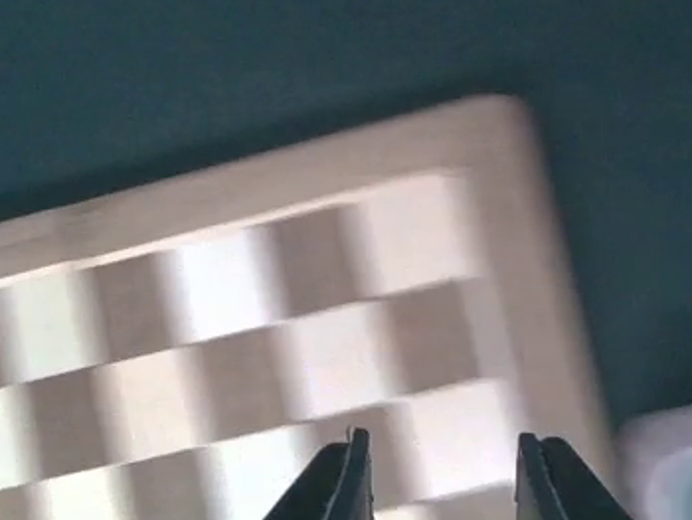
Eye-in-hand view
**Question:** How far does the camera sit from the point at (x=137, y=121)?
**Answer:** 27.7 cm

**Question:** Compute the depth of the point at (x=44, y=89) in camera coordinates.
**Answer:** 28.4 cm

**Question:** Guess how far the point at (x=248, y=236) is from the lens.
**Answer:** 24.1 cm

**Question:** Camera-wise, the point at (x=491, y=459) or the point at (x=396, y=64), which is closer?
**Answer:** the point at (x=491, y=459)

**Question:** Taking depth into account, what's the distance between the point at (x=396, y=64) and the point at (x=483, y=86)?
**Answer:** 3.1 cm

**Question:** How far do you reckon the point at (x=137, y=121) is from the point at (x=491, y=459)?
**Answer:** 16.5 cm

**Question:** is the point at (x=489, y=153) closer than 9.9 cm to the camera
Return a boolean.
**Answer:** false

